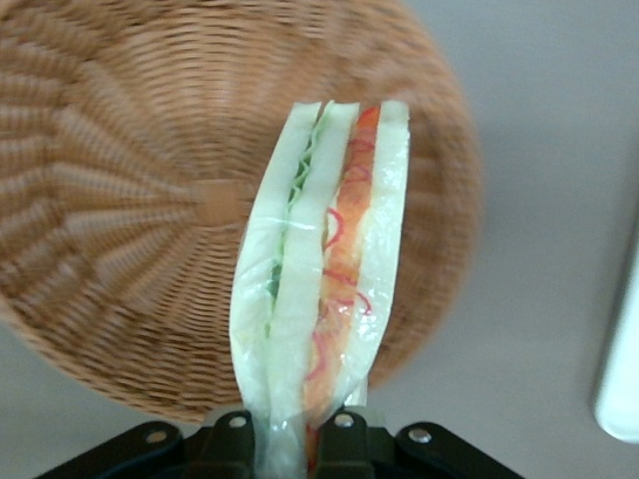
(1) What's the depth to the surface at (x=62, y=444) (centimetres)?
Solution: 38.8 centimetres.
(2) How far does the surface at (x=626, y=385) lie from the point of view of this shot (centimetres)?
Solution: 34.6 centimetres.
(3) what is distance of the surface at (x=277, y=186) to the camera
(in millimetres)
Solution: 149 millimetres.
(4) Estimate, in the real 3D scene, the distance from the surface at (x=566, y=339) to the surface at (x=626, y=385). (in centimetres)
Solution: 6.9 centimetres.
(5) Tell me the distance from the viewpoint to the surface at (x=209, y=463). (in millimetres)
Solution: 95 millimetres.
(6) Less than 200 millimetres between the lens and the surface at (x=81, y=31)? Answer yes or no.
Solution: No.
